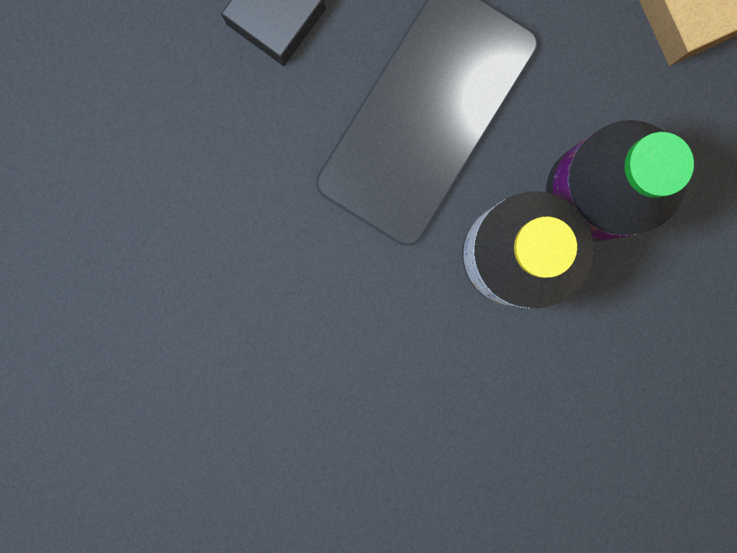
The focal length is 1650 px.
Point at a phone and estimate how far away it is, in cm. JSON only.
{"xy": [427, 116], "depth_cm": 100.2}
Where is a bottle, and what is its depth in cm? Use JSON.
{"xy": [624, 178], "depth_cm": 80.4}
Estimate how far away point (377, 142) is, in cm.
100.2
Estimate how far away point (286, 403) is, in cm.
100.9
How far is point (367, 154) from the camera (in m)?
1.00
